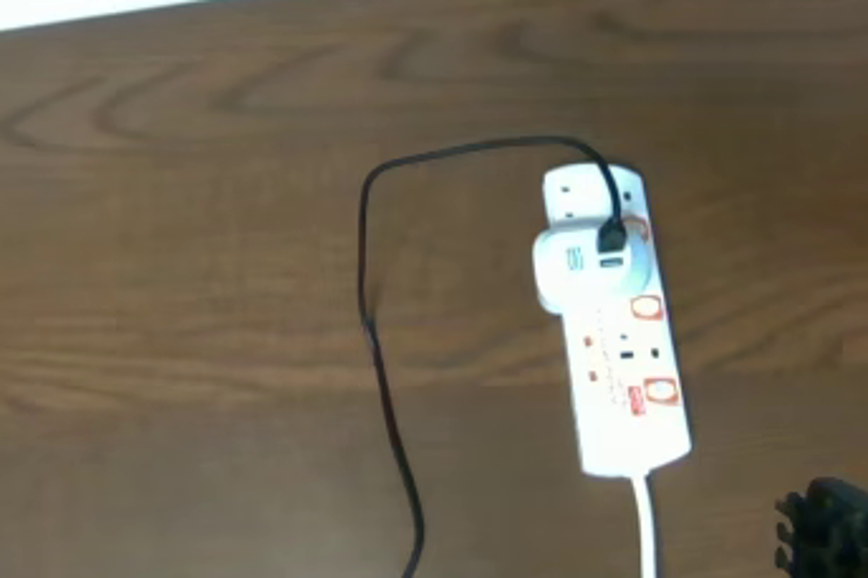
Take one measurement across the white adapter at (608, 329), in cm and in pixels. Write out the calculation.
Actual size: about 20.9 cm
Endpoints: (576, 164), (637, 476)
Size in pixels = sqrt((637 - 576)^2 + (476 - 164)^2) = 318 px
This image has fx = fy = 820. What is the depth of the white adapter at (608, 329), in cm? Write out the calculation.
Distance from the camera = focal length * actual size / size in pixels = 820 * 20.9 / 318 = 53.9 cm
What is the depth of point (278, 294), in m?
0.603
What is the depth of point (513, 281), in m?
0.571
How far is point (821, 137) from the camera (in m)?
0.571
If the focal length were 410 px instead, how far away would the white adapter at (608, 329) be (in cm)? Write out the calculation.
Distance from the camera = focal length * actual size / size in pixels = 410 * 20.9 / 318 = 26.9 cm
